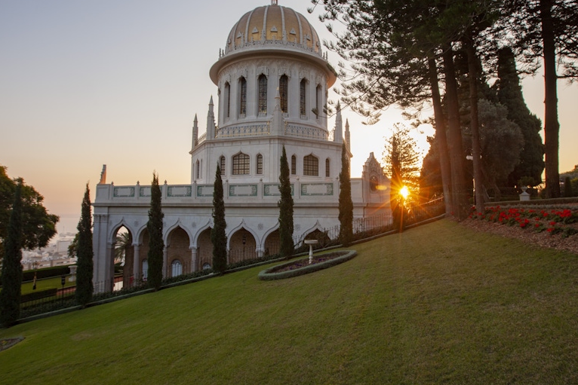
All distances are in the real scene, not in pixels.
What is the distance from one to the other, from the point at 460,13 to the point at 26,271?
39.2 meters

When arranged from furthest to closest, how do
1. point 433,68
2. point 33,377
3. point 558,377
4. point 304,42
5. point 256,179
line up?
point 304,42 > point 256,179 > point 433,68 > point 33,377 > point 558,377

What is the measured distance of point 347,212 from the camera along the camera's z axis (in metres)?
17.2

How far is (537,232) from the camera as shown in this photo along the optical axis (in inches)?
372

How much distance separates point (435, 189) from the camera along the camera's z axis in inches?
1435

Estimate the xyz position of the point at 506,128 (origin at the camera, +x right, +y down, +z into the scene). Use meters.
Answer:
(17.14, -5.06, 30.09)

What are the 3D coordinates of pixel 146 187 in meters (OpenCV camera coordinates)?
(-9.19, -0.30, 24.72)

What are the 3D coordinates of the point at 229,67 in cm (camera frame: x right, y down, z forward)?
(-528, -1116, 3398)

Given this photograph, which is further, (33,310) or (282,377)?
(33,310)

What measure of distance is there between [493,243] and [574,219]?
1.81 meters

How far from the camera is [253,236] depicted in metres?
22.8

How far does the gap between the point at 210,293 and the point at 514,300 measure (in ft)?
30.9

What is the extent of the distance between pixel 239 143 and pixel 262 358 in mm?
23910

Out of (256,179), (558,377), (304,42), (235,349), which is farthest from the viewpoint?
(304,42)

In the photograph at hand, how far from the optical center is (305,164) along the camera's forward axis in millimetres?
29660

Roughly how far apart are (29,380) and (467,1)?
15.0 m

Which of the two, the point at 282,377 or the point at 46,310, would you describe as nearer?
the point at 282,377

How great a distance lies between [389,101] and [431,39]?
6187 millimetres

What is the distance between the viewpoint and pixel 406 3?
42.6 feet

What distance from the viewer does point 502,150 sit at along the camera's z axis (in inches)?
1206

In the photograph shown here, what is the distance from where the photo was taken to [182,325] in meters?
9.53

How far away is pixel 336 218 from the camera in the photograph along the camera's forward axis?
20.6 m

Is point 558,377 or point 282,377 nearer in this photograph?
point 558,377
